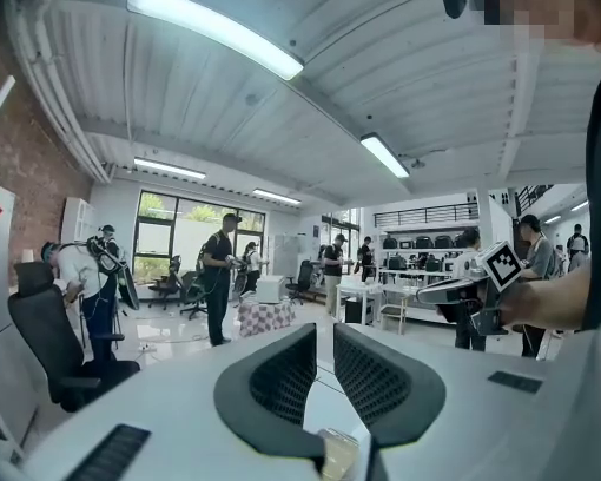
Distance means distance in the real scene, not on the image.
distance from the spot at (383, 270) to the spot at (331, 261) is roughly 1.16 m
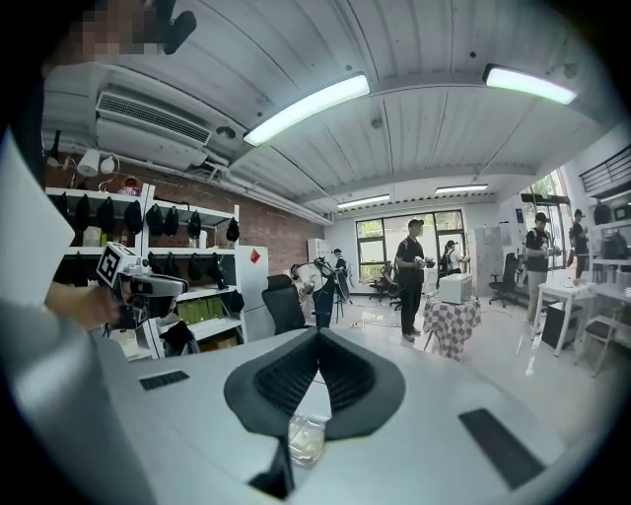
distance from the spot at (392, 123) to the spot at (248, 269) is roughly 2.75 m
